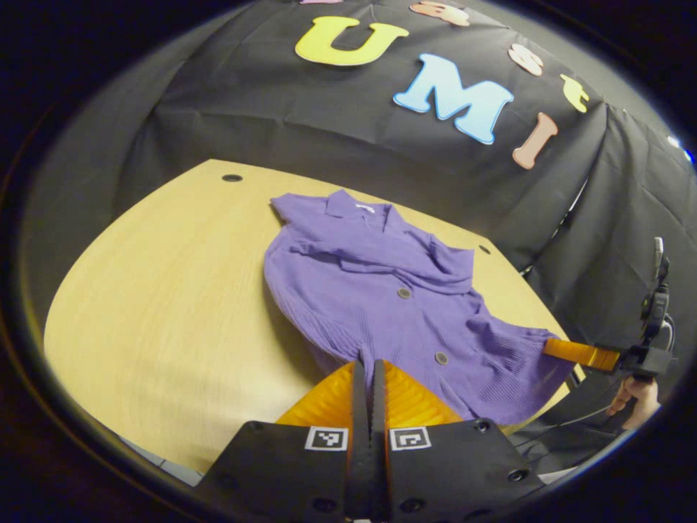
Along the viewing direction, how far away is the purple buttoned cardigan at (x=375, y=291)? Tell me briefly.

The purple buttoned cardigan at (x=375, y=291) sits about 35.6 centimetres away.

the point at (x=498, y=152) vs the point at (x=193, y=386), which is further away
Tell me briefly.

I'd go with the point at (x=498, y=152).

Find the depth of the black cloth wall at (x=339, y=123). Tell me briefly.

Looks like 58.3 centimetres.

